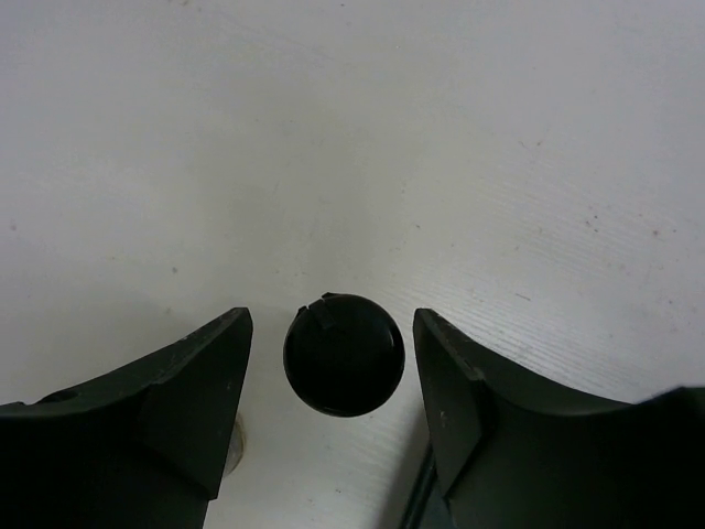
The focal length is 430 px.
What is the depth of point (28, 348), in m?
0.239
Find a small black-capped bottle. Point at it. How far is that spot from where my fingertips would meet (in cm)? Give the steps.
Where the fingertips would meet: at (330, 318), depth ≈ 14.9 cm
Small black-capped bottle: at (344, 353), depth ≈ 14.3 cm
Ahead = object depth - fingertip depth = 14.3 - 14.9 = -0.6 cm
Right of the fingertips ≈ 0.5 cm
Down from the fingertips ≈ 1.1 cm
Straight-line distance = sqrt(ahead^2 + right^2 + down^2) = sqrt((-0.6)^2 + 0.5^2 + 1.1^2) = 1.3 cm
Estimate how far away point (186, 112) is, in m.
0.269
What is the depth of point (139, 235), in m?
0.254
